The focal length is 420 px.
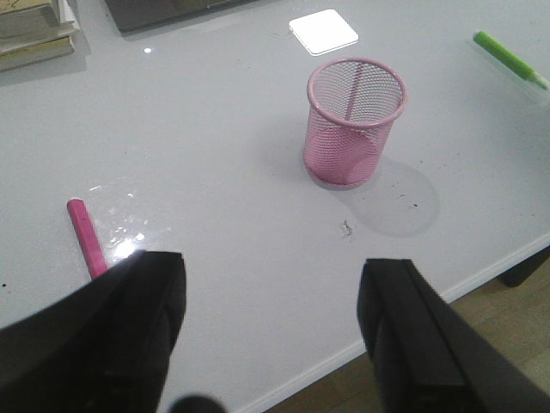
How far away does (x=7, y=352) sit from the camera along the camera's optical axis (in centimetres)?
6.9

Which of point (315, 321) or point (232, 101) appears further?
point (232, 101)

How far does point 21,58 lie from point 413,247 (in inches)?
20.39

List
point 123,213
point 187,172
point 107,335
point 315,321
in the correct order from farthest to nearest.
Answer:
point 187,172 > point 123,213 > point 315,321 > point 107,335

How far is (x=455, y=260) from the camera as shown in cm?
39.2

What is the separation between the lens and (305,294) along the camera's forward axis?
1.222 ft

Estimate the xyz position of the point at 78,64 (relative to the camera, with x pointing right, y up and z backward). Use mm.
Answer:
(-253, 158, -545)

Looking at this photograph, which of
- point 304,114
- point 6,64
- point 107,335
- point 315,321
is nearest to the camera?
point 107,335

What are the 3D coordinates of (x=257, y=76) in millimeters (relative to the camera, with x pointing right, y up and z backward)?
(-23, 140, -533)

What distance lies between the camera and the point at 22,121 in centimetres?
48.8

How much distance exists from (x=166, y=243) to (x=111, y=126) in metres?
0.171

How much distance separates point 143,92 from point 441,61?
380 mm

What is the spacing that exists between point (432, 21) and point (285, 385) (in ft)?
1.697

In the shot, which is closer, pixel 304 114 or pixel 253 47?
pixel 304 114

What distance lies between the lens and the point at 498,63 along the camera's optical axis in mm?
550

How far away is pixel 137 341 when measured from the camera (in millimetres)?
79

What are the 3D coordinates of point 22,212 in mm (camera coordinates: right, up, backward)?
(-249, -25, -418)

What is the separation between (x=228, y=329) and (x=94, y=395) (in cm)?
29.4

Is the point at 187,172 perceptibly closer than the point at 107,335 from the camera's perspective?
No

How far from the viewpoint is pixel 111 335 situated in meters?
0.081

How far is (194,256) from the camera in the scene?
0.392 m

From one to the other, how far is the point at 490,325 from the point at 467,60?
0.863 m

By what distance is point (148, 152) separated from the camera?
1.517 ft
